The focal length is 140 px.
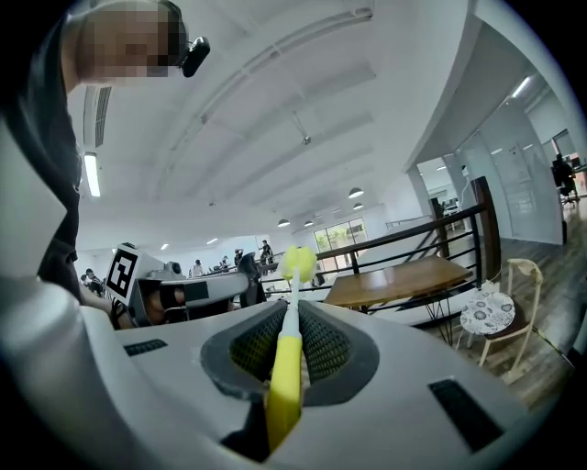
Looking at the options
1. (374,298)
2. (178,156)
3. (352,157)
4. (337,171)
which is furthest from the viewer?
(337,171)

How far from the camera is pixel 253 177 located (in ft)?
14.643

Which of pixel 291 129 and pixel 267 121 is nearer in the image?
pixel 267 121

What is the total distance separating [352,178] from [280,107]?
15.725 ft

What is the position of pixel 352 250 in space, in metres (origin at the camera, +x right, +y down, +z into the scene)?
(0.685, 0.189, 1.459)

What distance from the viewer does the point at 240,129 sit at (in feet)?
8.438

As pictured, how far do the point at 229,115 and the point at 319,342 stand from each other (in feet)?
11.265

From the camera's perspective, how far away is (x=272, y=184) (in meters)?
5.225

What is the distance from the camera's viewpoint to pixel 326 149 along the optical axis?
3.923 m

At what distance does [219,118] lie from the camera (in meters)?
2.123

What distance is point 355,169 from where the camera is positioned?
5.229 metres

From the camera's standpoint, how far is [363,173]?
5.656 m

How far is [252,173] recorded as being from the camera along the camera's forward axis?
4250 mm

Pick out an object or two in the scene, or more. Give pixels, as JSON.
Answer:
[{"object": "brush", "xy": [287, 367]}]

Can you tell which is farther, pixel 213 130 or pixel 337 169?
pixel 337 169

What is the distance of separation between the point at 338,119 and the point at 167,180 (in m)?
4.683

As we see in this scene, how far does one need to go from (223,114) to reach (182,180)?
2.366m

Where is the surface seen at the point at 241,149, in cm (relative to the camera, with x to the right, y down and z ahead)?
(-127.2, -215.4, 310.0)
